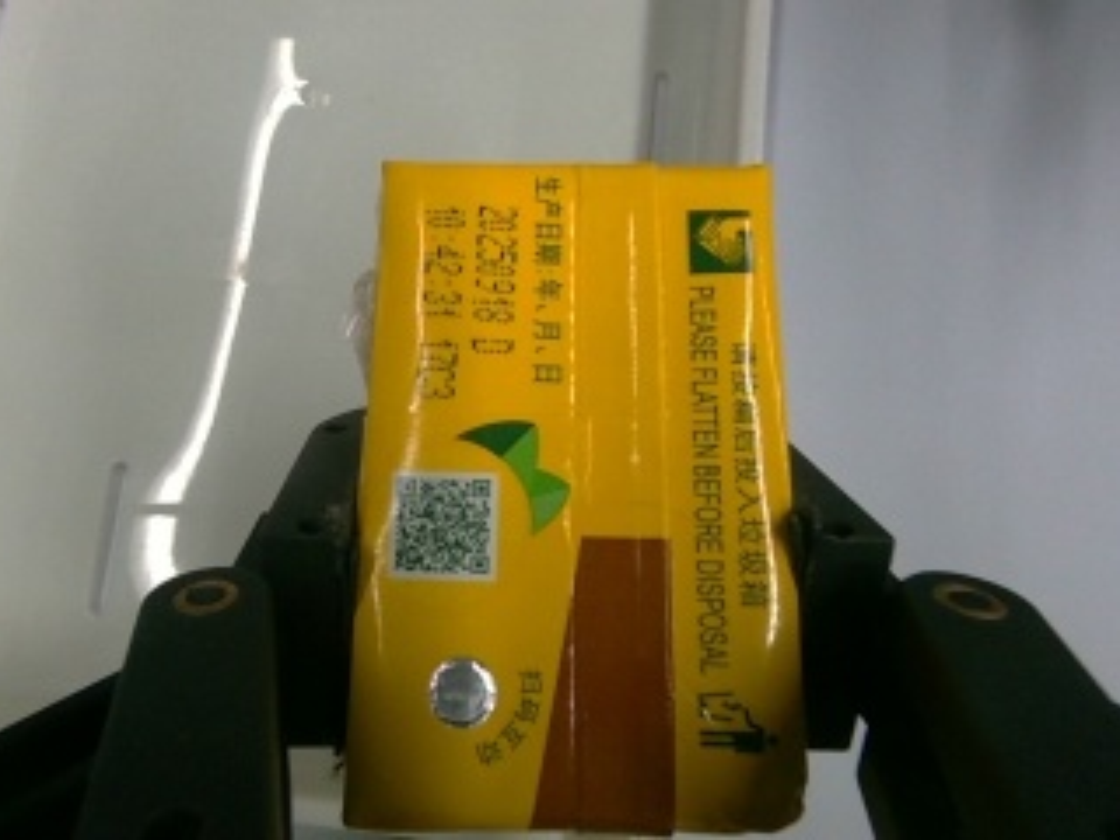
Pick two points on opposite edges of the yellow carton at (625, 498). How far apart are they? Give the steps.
True size ≈ 4.3 cm
Edge pixels: (362, 498), (789, 498)
Apparent size = 789 − 362 = 427 px
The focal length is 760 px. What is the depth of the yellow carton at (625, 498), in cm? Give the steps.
Distance = focal length × true size / apparent size = 760 × 4.3 / 427 = 7.7 cm
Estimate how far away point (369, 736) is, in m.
0.070
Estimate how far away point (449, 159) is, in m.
0.194
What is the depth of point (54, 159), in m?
0.193
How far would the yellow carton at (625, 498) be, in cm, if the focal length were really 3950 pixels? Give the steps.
Distance = focal length × true size / apparent size = 3950 × 4.3 / 427 = 39.8 cm
